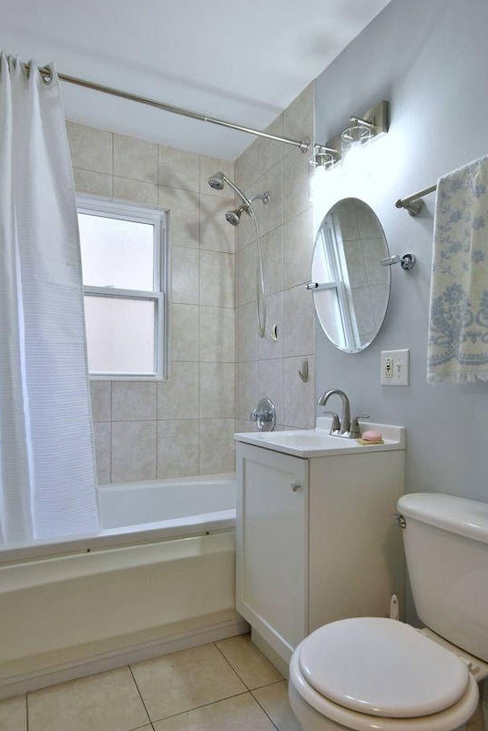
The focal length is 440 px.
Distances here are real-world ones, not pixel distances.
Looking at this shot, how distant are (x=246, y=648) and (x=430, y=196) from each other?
5.79ft

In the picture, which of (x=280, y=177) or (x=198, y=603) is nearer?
(x=198, y=603)

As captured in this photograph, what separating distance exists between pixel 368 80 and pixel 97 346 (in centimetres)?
185

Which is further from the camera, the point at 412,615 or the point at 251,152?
the point at 251,152

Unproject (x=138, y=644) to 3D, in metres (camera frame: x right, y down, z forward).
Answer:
(-0.39, 1.02, 1.57)

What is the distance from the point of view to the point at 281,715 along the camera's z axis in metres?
1.33

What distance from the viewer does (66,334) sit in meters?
1.53

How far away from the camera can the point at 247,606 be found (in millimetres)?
1629

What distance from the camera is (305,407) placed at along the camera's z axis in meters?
2.14

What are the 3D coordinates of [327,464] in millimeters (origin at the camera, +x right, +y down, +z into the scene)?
(253, 305, 1353)

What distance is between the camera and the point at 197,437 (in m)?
2.73

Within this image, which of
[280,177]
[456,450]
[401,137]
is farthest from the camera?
[280,177]

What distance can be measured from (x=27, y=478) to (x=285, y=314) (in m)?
1.45

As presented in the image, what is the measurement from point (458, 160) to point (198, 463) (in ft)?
6.69

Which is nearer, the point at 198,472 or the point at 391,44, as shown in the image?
the point at 391,44

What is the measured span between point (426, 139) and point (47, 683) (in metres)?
2.22

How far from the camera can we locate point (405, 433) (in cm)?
154

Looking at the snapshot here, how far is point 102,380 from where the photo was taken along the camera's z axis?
8.12 ft

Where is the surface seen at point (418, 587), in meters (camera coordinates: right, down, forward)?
(0.48, 0.61, 1.22)

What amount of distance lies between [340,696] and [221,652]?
0.98 m

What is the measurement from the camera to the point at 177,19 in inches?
70.6

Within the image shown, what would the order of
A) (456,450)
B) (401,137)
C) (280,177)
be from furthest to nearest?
(280,177), (401,137), (456,450)

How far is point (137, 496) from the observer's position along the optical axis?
2.41 m
